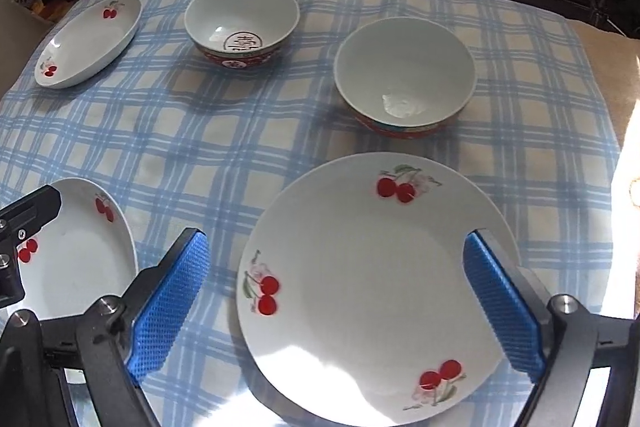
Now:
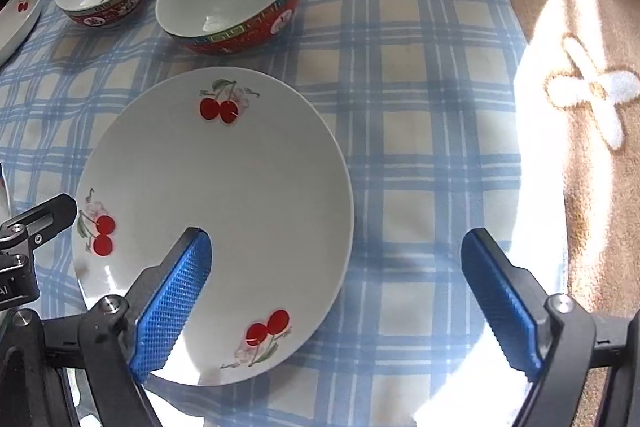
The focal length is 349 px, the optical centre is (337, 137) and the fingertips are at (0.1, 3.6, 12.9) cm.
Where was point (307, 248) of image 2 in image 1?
[472, 312]
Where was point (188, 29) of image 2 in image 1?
[372, 108]
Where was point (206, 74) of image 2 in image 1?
[391, 158]
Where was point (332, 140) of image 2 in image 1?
[506, 228]
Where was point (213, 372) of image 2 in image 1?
[396, 414]
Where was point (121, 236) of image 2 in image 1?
[284, 297]
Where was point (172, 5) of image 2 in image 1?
[350, 78]
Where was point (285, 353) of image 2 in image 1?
[464, 393]
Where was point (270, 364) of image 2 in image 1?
[451, 403]
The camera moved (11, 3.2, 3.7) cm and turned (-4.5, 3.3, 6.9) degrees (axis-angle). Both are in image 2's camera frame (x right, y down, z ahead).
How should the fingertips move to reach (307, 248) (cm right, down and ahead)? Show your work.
Same point in image 1: (472, 312)
Lens distortion: too large to triangulate
Estimated depth ≈ 18.1 cm
Right of the camera ≈ -1.6 cm
Down from the camera ≈ 6.0 cm
Offset = (right, down, depth) - fingertips = (-1.6, 6.0, 18.1) - (0.1, 3.6, 12.9) = (-1.7, 2.4, 5.2) cm
Would closing now pinch that exact spot? no
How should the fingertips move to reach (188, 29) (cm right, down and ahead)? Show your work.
Same point in image 1: (372, 108)
Lens distortion: too large to triangulate
Estimated depth ≈ 23.7 cm
Right of the camera ≈ -11.2 cm
Down from the camera ≈ -8.1 cm
Offset = (right, down, depth) - fingertips = (-11.2, -8.1, 23.7) - (0.1, 3.6, 12.9) = (-11.3, -11.7, 10.8) cm
Would closing now pinch that exact spot? no
